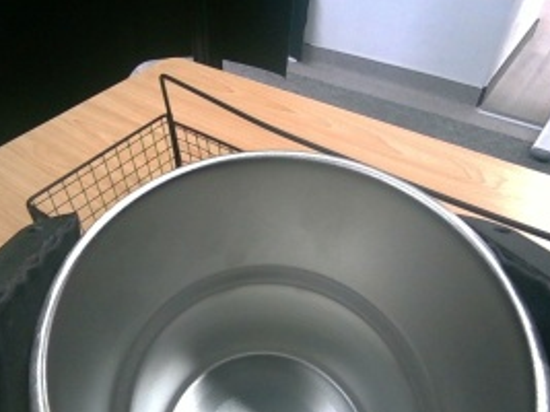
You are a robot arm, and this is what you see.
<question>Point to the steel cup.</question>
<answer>(x=291, y=314)</answer>
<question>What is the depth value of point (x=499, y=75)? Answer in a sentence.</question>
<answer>The depth is 199.0 centimeters.</answer>
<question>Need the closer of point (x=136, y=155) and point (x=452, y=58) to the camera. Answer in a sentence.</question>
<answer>The closer one is point (x=136, y=155).</answer>
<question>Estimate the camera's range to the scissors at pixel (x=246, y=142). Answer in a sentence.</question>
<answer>No scissors in view, so I can't say.</answer>
